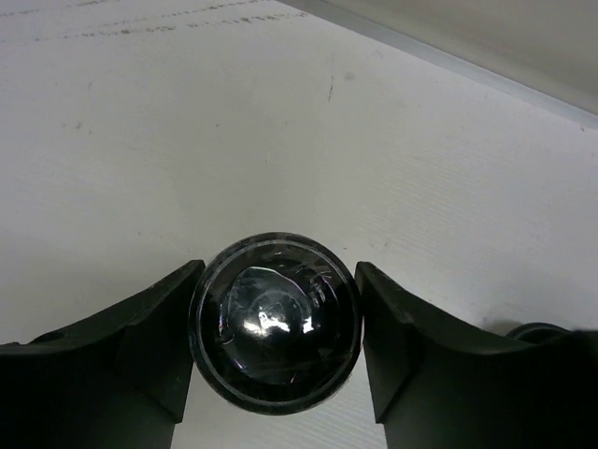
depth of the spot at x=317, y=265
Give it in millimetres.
Approximately 129 mm.
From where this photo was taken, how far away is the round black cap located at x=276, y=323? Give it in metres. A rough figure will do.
Approximately 0.12 m.
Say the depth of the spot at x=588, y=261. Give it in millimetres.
Approximately 291 mm.
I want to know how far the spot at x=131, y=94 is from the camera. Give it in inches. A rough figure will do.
Approximately 11 in.
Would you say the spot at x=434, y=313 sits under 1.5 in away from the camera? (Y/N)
N.
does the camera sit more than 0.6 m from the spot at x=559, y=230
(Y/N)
N.
